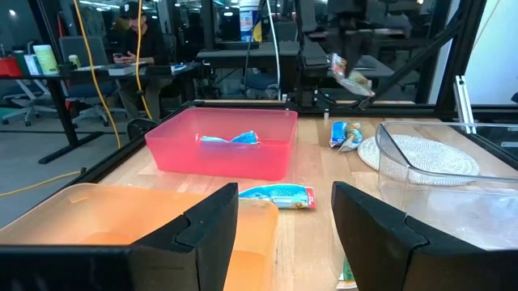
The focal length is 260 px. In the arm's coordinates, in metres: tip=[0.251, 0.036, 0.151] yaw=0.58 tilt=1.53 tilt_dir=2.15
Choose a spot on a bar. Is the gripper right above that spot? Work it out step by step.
Bar: at (350, 74)
Where the gripper would land: below the image
Gap right in the image ≈ 0.152 m
Gap up in the image ≈ 0.402 m
Image right, in the arm's axes = (cos(yaw), sin(yaw)) = (cos(0.58), sin(0.58)) = (0.836, 0.548)
Image up, in the arm's axes = (-sin(yaw), cos(yaw)) = (-0.548, 0.836)
Move = gap right · image right + gap up · image up = 0.152 · (0.836, 0.548) + 0.402 · (-0.548, 0.836) = (-0.093, 0.419) m
Target = tip + move = (0.251, 0.036) + (-0.093, 0.419) = (0.158, 0.455) m
Length of the move = √((-0.093)² + 0.419²) = 0.429 m
Lined up (within 0.02 m)? 0.429 ≥ 0.02, so no
